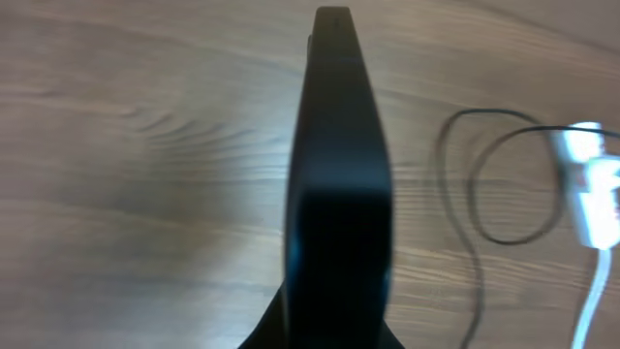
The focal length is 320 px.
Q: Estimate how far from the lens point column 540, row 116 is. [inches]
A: 19.8 inches.
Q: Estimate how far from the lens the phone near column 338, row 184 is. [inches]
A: 1.8 inches.
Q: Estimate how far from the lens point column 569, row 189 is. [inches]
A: 20.1 inches.
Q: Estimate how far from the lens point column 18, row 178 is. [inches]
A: 13.2 inches.
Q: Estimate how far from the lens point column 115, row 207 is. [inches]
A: 14.1 inches.
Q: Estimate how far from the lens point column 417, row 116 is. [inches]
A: 17.7 inches.
